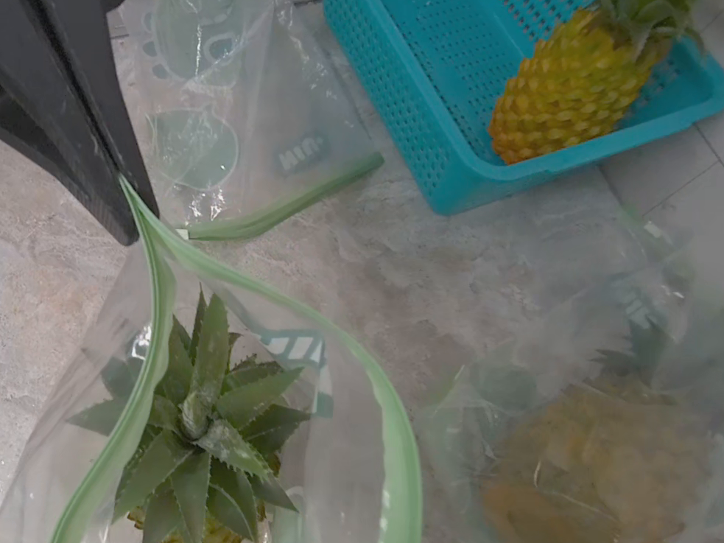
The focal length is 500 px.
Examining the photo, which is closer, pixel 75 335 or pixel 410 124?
pixel 75 335

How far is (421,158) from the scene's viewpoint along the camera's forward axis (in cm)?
53.8

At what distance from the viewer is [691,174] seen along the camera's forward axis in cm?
56.4

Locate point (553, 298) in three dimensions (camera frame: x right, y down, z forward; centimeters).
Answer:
(17.0, 2.9, 55.0)

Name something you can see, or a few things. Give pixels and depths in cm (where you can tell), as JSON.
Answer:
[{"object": "zip-top bag", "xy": [337, 519]}, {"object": "pineapple", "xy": [199, 433], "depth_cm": 18.1}]

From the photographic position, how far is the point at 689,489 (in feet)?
1.239

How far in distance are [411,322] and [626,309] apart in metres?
0.158

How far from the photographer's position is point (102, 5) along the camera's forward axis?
0.127 m

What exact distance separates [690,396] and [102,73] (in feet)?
1.433

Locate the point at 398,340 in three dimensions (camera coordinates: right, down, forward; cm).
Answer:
(2.9, 6.2, 48.3)

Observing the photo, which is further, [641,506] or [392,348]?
[392,348]

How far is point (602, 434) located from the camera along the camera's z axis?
37.3cm

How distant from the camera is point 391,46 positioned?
19.52 inches

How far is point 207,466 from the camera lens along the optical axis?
0.183 meters

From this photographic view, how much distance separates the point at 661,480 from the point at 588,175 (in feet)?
1.118

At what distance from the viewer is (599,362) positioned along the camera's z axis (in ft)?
1.422

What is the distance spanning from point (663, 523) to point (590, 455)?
5.5 centimetres

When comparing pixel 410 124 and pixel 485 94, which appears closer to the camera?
pixel 410 124
